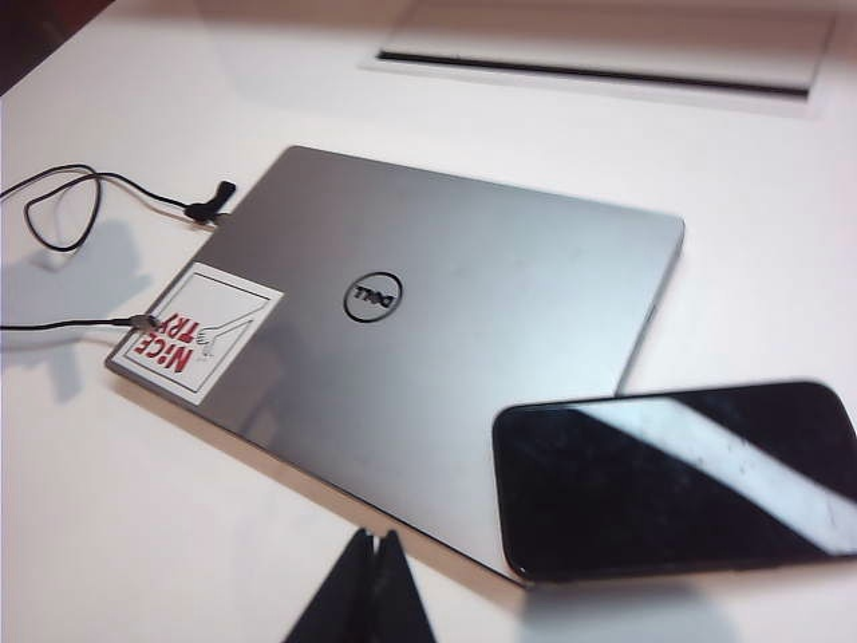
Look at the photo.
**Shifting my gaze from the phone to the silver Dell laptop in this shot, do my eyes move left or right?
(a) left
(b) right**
(a) left

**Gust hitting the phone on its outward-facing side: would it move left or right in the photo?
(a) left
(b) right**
(a) left

